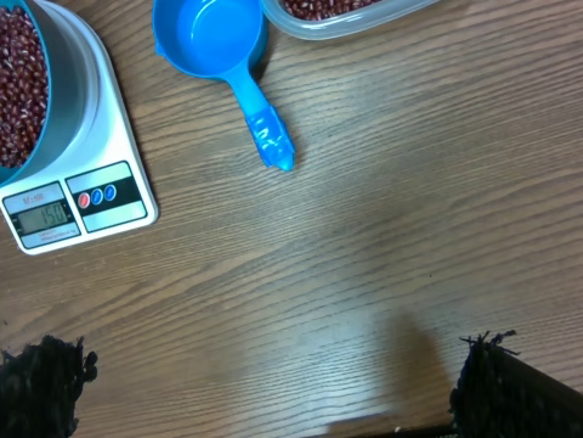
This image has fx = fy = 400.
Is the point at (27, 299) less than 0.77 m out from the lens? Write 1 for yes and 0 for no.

1

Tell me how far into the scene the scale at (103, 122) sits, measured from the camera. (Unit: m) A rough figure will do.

about 0.34 m

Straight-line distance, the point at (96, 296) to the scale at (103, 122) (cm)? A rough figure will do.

about 18 cm

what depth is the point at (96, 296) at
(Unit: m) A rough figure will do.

about 0.39 m

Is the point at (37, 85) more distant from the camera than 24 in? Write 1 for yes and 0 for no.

0

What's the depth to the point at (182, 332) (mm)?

about 389 mm

